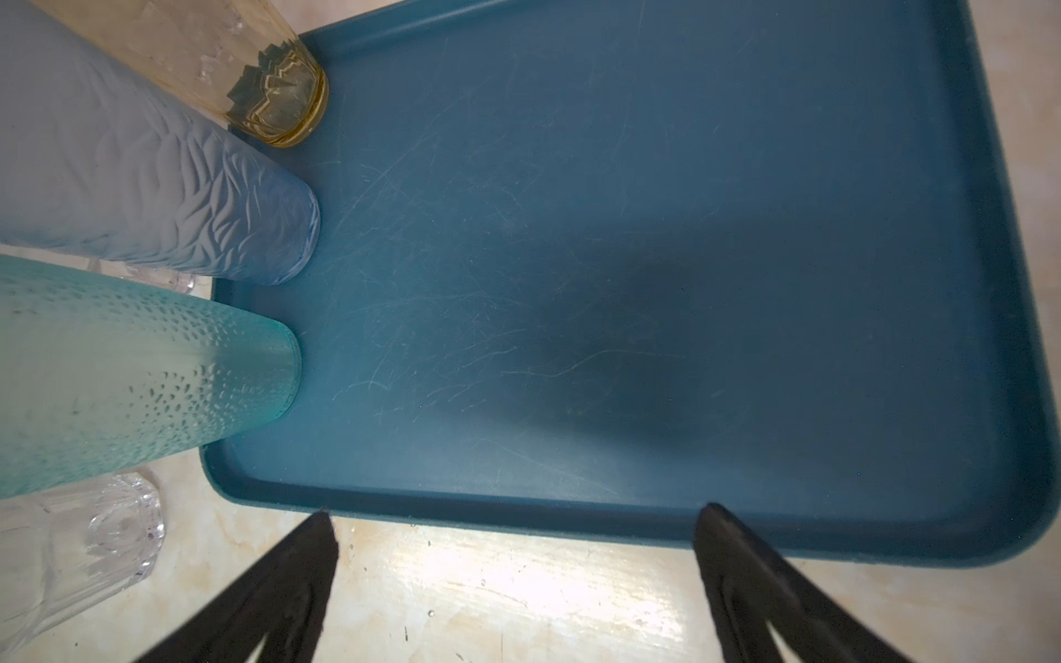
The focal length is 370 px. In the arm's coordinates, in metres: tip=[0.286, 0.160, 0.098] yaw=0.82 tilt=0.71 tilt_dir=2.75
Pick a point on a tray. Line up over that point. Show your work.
Tray: at (661, 284)
Where the gripper would land: (562, 465)
Error right in the image ≈ 0.047 m
Error up in the image ≈ 0.075 m
Image right, in the arm's axes = (cos(yaw), sin(yaw)) = (cos(0.82), sin(0.82)) = (0.682, 0.731)
Image up, in the arm's axes = (-sin(yaw), cos(yaw)) = (-0.731, 0.682)
Move = error right · image right + error up · image up = 0.047 · (0.682, 0.731) + 0.075 · (-0.731, 0.682) = (-0.023, 0.086) m
Goal = tip + move = (0.286, 0.160) + (-0.023, 0.086) = (0.263, 0.246) m
Distance to move = √((-0.023)² + 0.086²) = 0.089 m
Lined up before the move (within 0.02 m)? 0.089 ≥ 0.02, so no
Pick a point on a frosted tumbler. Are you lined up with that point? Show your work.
Frosted tumbler: at (138, 371)
Where the gripper would land: (562, 465)
Error right in the image ≈ -0.143 m
Error up in the image ≈ 0.039 m
Image right, in the arm's axes = (cos(yaw), sin(yaw)) = (cos(0.82), sin(0.82)) = (0.682, 0.731)
Image up, in the arm's axes = (-sin(yaw), cos(yaw)) = (-0.731, 0.682)
Move = error right · image right + error up · image up = -0.143 · (0.682, 0.731) + 0.039 · (-0.731, 0.682) = (-0.126, -0.078) m
Goal = tip + move = (0.286, 0.160) + (-0.126, -0.078) = (0.160, 0.082) m
Distance to move = √((-0.126)² + (-0.078)²) = 0.148 m
Lined up (within 0.02 m)? 0.148 ≥ 0.02, so no
